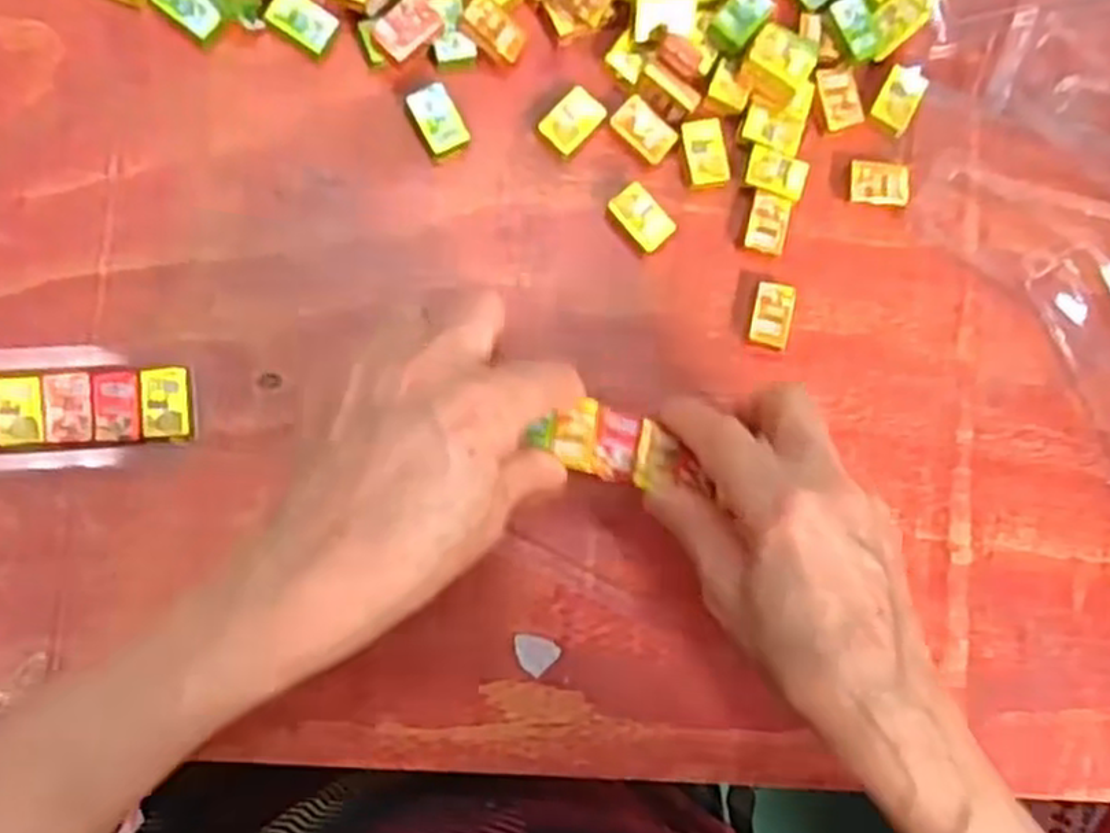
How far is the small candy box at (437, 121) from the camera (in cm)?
37.9
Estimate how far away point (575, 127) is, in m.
0.382
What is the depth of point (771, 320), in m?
0.393
